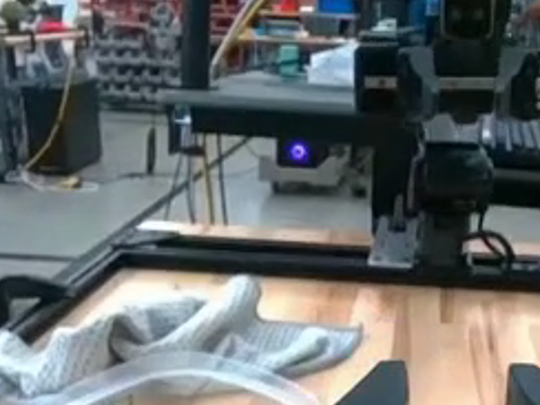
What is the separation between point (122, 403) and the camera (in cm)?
55.1

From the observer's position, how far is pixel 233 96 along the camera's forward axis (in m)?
1.309

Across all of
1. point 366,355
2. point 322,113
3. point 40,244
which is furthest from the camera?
point 40,244

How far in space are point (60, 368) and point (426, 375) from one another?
1.009 ft

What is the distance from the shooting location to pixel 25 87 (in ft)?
16.372

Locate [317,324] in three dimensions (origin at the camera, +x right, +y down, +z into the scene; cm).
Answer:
(5.0, 12.6, 73.5)

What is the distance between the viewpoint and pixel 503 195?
1144mm

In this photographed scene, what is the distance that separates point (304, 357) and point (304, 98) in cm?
72.0

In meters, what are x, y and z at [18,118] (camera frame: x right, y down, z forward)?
(-1.592, -0.529, 5.048)

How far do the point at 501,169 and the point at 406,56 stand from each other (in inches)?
24.57

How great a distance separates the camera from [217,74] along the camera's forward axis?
1478 mm

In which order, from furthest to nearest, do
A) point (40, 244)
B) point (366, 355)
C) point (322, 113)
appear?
point (40, 244) > point (322, 113) > point (366, 355)

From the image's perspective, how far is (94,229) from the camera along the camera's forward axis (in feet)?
13.157

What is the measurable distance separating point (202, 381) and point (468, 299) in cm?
36.5

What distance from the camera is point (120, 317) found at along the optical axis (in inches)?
23.70

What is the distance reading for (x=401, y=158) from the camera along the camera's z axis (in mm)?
1007

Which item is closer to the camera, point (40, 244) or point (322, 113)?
point (322, 113)

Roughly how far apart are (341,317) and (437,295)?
0.128 meters

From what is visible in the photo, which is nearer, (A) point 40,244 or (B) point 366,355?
(B) point 366,355

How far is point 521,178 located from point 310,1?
430.3 centimetres

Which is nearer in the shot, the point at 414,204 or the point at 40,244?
the point at 414,204

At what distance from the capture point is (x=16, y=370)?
617 mm

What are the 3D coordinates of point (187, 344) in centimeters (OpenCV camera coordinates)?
(-6.7, 11.9, 61.0)
